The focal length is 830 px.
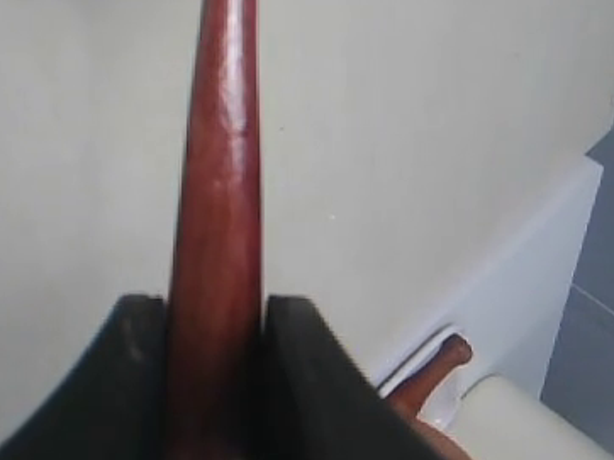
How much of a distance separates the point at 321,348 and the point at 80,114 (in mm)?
201

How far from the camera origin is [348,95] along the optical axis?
399 millimetres

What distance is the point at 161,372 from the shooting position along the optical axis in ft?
0.358

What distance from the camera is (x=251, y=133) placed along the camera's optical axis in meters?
0.118

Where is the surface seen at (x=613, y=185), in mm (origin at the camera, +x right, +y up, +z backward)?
(421, 65, -1217)

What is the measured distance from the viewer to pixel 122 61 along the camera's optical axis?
278mm

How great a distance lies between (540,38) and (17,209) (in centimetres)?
35.7

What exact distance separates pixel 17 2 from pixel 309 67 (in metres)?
0.154

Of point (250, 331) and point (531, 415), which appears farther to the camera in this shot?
point (531, 415)

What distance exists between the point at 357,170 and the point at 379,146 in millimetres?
17

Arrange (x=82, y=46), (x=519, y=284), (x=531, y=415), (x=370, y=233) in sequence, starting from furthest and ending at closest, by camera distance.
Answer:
(x=531, y=415) > (x=519, y=284) > (x=370, y=233) > (x=82, y=46)

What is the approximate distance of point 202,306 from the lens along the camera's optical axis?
0.115 m

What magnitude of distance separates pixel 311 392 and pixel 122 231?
0.831 ft

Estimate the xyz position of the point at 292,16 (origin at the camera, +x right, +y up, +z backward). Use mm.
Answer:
(-5, 86, -332)

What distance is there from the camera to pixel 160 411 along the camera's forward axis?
0.368 feet

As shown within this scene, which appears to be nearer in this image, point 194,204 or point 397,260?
point 194,204

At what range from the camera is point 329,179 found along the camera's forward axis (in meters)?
0.433

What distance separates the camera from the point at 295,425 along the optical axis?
8.9 centimetres

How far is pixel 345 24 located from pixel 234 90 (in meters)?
0.259

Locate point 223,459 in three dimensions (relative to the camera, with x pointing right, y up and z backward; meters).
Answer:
(-0.011, -0.030, -0.115)

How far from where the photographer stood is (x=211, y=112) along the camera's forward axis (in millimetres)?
116

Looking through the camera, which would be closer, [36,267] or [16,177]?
[16,177]

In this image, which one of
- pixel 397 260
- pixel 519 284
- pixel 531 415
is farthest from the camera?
pixel 531 415
